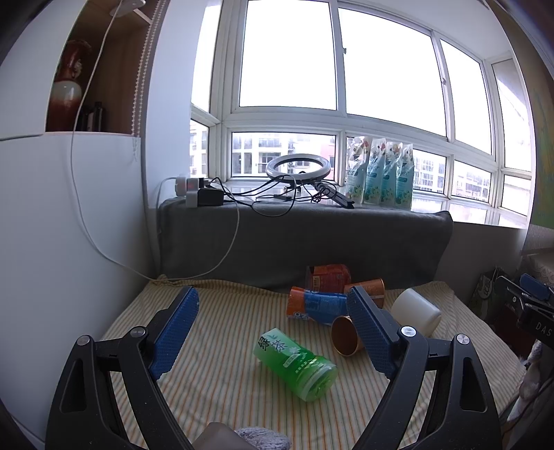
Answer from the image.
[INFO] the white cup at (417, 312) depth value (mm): 302
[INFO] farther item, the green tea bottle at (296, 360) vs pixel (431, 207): pixel (431, 207)
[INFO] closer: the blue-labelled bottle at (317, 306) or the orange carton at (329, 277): blue-labelled bottle
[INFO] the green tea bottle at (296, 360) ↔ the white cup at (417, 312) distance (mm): 243
